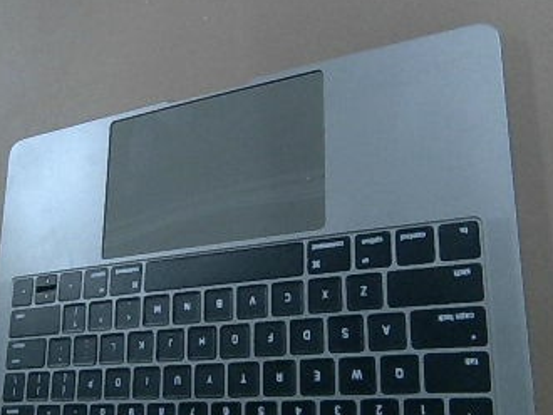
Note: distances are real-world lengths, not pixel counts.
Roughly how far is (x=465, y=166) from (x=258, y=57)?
0.450 feet

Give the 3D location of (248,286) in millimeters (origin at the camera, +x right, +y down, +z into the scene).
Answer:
(-14, 39, 379)

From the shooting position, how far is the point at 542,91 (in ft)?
1.155

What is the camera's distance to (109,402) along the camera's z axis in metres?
0.400

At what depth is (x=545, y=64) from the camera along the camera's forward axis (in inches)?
13.97

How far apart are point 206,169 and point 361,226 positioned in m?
0.095

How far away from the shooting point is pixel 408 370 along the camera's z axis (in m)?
0.334

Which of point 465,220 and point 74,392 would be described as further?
point 74,392

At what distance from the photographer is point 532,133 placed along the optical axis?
13.72 inches

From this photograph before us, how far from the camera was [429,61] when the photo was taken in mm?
371

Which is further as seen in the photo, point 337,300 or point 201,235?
point 201,235

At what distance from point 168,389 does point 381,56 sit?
0.195 metres

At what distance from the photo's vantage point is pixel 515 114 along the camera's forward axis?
354 millimetres

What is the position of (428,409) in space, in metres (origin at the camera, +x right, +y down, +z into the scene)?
(0.062, 0.084, 0.326)

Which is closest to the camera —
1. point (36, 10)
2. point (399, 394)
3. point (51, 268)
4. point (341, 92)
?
point (399, 394)

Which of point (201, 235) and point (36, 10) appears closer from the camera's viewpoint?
point (201, 235)

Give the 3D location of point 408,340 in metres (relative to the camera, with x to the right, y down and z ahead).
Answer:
(0.056, 0.057, 0.338)

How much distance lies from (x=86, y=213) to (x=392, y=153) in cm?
18.3

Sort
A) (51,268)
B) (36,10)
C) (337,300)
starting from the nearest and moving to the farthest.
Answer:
(337,300), (51,268), (36,10)

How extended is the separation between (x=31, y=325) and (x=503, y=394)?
0.263 meters

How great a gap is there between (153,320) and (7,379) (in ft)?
0.350

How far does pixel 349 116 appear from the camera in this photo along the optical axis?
382mm

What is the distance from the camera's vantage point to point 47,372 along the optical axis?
1.390ft
